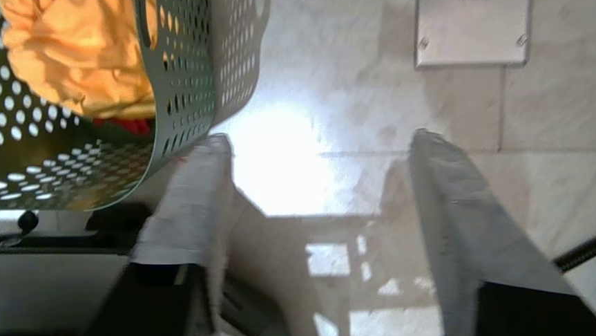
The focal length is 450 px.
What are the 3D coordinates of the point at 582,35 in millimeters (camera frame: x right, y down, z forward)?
(388, -181, 616)

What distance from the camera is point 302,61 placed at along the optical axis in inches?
26.27

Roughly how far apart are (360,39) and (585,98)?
1.061ft

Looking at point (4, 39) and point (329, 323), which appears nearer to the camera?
point (4, 39)

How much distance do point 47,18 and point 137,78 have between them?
0.370 feet

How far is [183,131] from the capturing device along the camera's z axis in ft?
1.671

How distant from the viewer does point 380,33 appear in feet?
2.123

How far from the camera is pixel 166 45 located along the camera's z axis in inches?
17.04

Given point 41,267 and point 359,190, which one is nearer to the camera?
point 41,267

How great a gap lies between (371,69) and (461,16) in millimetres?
143

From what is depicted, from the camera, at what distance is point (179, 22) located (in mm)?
483

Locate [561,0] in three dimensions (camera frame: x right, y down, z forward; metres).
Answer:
(0.358, -0.229, 0.612)

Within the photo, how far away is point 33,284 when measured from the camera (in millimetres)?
484

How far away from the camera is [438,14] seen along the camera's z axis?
0.629 m

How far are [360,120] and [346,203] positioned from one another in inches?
5.11

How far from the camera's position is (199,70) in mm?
579

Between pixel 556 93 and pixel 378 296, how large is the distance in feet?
1.299

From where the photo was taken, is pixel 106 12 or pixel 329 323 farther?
pixel 329 323

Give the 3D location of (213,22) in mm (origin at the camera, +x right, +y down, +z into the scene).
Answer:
(-130, -221, 669)

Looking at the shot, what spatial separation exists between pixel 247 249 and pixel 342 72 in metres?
0.317

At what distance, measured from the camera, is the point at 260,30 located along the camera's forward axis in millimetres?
666
